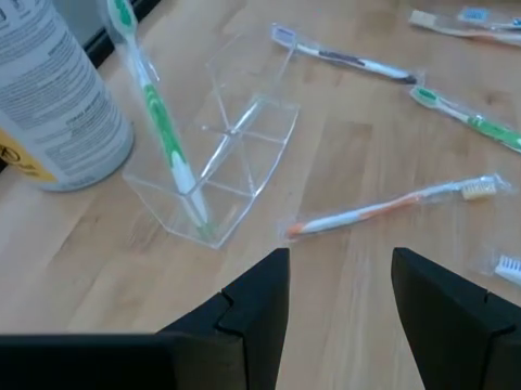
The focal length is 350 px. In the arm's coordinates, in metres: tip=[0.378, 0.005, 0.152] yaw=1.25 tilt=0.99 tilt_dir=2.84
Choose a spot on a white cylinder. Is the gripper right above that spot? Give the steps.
White cylinder: pixel (32, 88)
Where the gripper would land: (327, 366)
Gap right in the picture ≈ -0.206 m
Gap up in the picture ≈ 0.158 m
Picture right, in the arm's axes = (cos(yaw), sin(yaw)) = (cos(1.25), sin(1.25)) = (0.315, 0.949)
Picture up, in the arm's axes = (-sin(yaw), cos(yaw)) = (-0.949, 0.315)
Move = gap right × picture right + gap up × picture up = -0.206 × (0.315, 0.949) + 0.158 × (-0.949, 0.315) = (-0.215, -0.146) m
New position = tip + move = (0.378, 0.005) + (-0.215, -0.146) = (0.163, -0.141) m
Length of the move = √((-0.215)² + (-0.146)²) = 0.260 m
Lined up (within 0.02 m)? 0.260 ≥ 0.02, so no
